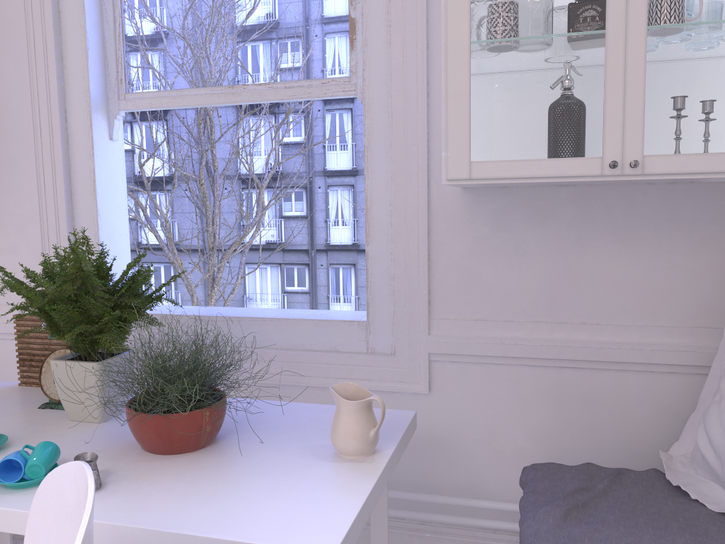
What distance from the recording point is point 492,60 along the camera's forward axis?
147cm

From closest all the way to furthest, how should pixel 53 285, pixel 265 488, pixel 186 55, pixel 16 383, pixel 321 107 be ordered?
pixel 265 488 < pixel 53 285 < pixel 16 383 < pixel 186 55 < pixel 321 107

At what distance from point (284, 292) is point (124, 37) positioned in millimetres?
3577

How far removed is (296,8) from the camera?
7.03ft

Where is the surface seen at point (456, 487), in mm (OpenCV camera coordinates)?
(302, 695, 2023)

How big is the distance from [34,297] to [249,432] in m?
0.67

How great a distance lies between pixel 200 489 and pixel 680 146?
127 cm

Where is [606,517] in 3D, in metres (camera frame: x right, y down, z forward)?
(0.55, 0.55, 1.40)

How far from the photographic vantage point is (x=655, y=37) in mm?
1377

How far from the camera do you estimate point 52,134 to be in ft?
7.50

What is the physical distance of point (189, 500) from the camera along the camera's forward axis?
1.23m

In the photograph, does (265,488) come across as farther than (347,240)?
No

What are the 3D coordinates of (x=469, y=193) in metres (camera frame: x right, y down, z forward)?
(0.32, -0.24, 1.91)

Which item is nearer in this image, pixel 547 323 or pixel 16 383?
pixel 547 323

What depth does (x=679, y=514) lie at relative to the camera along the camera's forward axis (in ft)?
4.66

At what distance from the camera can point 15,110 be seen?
232 cm

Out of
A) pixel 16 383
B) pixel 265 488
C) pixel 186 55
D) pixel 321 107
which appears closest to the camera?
pixel 265 488

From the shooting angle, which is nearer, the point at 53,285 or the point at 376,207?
the point at 53,285

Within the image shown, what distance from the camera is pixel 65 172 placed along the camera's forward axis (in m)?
2.30

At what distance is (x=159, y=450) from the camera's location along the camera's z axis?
1451 mm

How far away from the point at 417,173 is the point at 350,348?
0.62 meters

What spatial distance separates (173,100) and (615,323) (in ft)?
5.53

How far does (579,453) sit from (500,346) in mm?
403
